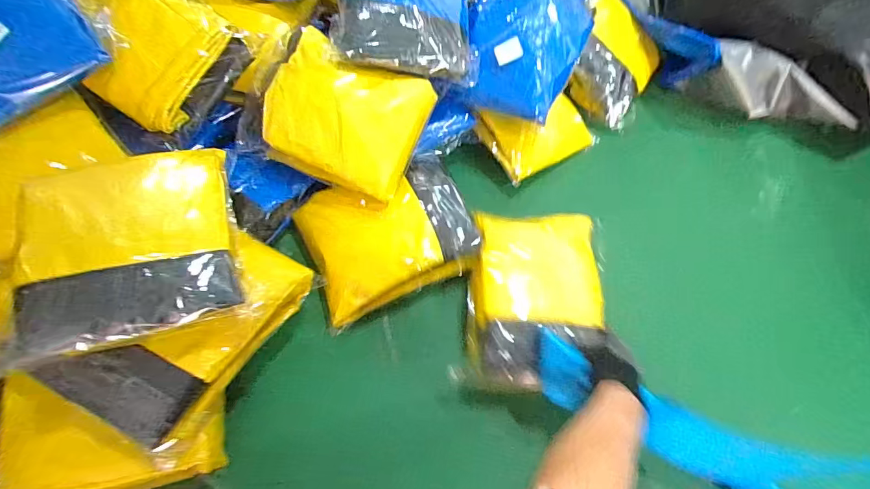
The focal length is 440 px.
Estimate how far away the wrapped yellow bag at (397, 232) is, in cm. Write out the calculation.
Endpoints: (315, 267), (463, 201)
Actual span: about 24.4 cm
Span in pixels = sqrt((463 - 315)^2 + (267 - 201)^2) = 162 px
Distance = focal length * actual span / span in pixels = 440 * 24.4 / 162 = 66.3 cm
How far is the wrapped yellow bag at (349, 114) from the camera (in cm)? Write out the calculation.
Endpoints: (270, 82), (414, 149)
Actual span: about 23.7 cm
Span in pixels = sqrt((414 - 270)^2 + (149 - 82)^2) = 159 px
Distance = focal length * actual span / span in pixels = 440 * 23.7 / 159 = 65.6 cm
